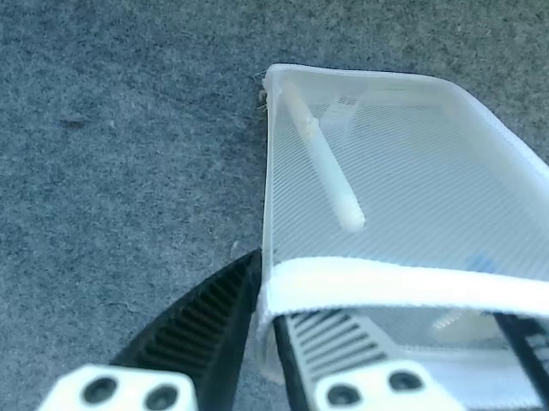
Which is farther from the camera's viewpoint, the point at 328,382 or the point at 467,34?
the point at 467,34

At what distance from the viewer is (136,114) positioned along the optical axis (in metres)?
0.277

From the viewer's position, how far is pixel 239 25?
10.70 inches

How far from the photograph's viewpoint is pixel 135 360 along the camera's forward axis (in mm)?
85

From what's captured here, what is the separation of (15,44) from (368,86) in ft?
0.825

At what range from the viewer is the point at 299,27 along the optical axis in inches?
10.67

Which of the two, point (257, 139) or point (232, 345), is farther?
point (257, 139)

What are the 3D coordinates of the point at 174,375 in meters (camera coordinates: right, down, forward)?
(-0.020, 0.035, 0.079)

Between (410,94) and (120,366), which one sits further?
(410,94)

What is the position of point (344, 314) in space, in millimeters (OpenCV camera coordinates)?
(18, 28, 100)

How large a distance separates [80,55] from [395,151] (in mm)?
226

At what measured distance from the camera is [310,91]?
0.265 meters

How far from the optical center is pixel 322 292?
10.3cm

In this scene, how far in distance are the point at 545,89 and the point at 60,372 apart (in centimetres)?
40.5

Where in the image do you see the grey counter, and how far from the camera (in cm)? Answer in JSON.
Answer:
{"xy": [112, 128], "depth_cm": 27.8}

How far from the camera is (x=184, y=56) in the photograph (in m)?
0.274

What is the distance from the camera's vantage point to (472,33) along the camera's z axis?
269 mm
